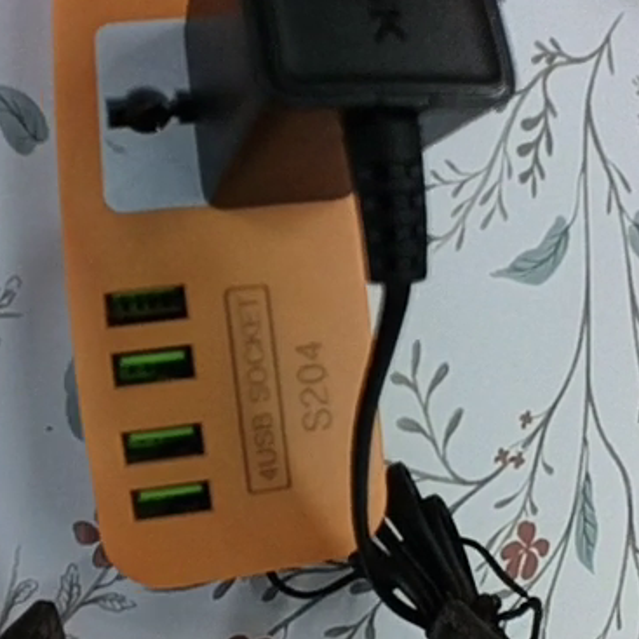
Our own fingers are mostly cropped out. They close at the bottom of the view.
how far is the strip at x=220, y=359 off the gripper centerline, left or right? Use mm.
Answer:
left by 5mm
How far must I push the gripper forward so the fingertips line up with the strip at x=220, y=359? Use mm.
Answer:
19mm
How far do I need to slide sideways to line up with the adapter at x=343, y=11? Use mm.
Answer:
right by 8mm
